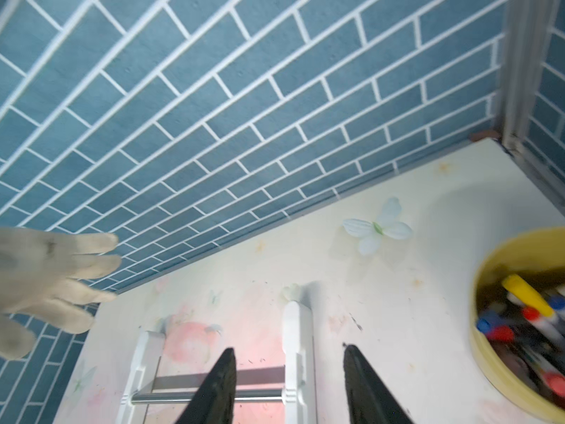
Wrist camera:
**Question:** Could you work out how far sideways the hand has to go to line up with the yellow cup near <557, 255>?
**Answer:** 21.4 centimeters to the right

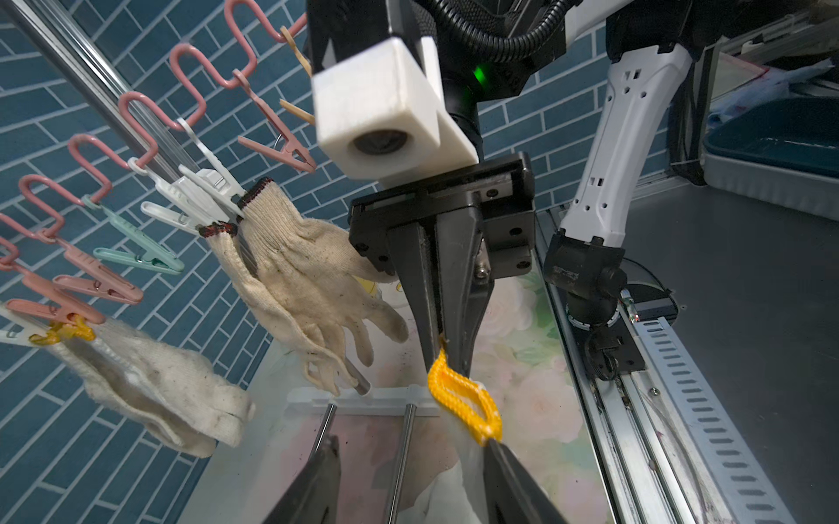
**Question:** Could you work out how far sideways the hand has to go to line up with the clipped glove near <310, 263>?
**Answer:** 9.4 centimeters to the left

